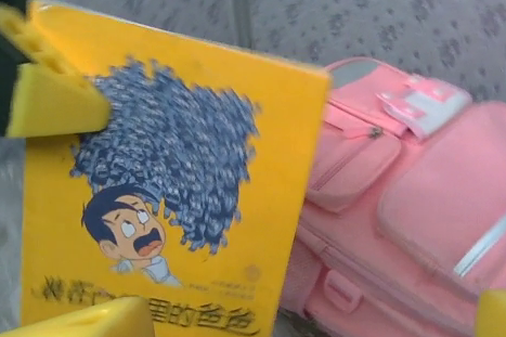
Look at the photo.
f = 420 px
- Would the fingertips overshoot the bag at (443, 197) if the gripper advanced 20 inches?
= Yes
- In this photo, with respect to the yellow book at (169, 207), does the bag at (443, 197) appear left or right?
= right
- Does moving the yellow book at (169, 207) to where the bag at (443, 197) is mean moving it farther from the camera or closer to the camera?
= farther
